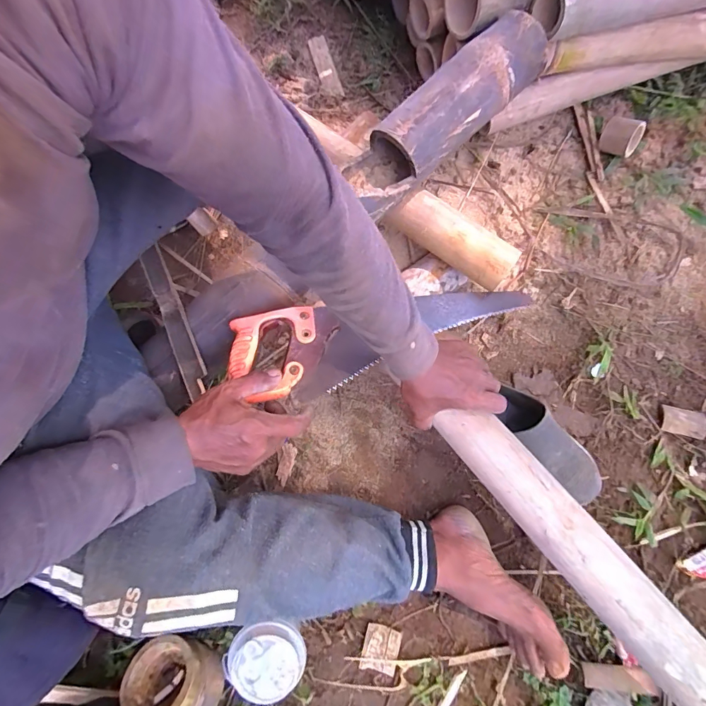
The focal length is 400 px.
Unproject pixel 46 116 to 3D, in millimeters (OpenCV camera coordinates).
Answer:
(-135, -104, 169)

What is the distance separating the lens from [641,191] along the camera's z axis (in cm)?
74.1

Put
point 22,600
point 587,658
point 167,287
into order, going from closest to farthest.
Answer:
point 22,600 → point 167,287 → point 587,658

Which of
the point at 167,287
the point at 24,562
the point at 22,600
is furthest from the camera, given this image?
the point at 167,287

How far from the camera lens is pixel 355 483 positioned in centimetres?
61.6

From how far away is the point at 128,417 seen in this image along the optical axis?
1.426 ft

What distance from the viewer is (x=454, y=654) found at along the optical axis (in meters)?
0.575

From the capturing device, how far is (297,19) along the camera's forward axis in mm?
755

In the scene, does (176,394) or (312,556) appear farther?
(176,394)

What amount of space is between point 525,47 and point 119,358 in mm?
665

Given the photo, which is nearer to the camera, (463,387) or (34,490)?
(34,490)

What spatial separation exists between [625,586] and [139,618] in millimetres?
488

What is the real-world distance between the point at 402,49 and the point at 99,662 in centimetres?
111.1

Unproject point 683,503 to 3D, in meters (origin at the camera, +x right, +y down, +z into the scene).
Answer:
(0.507, 0.229, 0.631)

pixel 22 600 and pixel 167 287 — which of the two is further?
pixel 167 287

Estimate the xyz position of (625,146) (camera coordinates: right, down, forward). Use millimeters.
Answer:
(490, -373, 712)

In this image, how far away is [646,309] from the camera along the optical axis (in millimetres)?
692

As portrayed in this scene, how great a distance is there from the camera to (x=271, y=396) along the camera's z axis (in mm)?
457

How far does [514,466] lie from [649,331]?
1.359ft

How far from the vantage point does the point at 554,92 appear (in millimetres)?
705

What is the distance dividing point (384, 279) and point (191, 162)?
0.194 m

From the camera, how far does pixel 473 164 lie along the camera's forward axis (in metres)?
0.729

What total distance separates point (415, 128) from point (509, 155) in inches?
12.88
